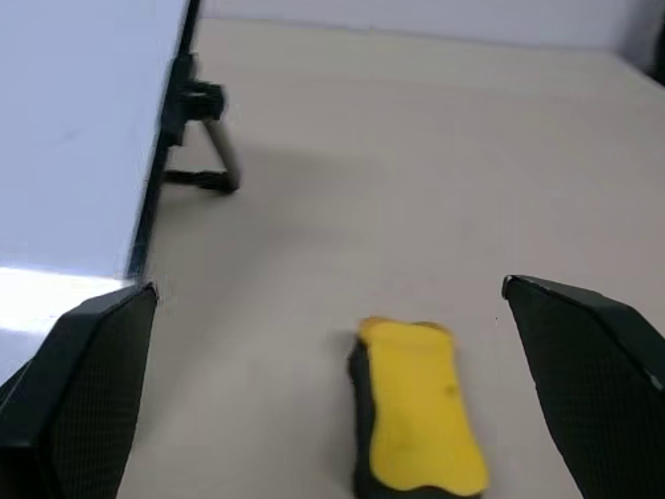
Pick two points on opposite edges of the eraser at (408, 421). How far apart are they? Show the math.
Physical span ≈ 4.3 cm
Opposite edges: (355, 423), (467, 419)
Span in pixels = sqrt((467 - 355)^2 + (423 - 419)^2) = 112 px
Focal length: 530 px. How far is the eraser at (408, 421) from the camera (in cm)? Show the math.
Distance from the camera = focal length * physical span / span in pixels = 530 * 4.3 / 112 = 20.3 cm
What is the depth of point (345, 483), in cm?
20.3
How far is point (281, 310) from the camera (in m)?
0.266
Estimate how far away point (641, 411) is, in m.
0.066
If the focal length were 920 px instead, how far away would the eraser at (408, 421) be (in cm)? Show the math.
Distance from the camera = focal length * physical span / span in pixels = 920 * 4.3 / 112 = 35.3 cm
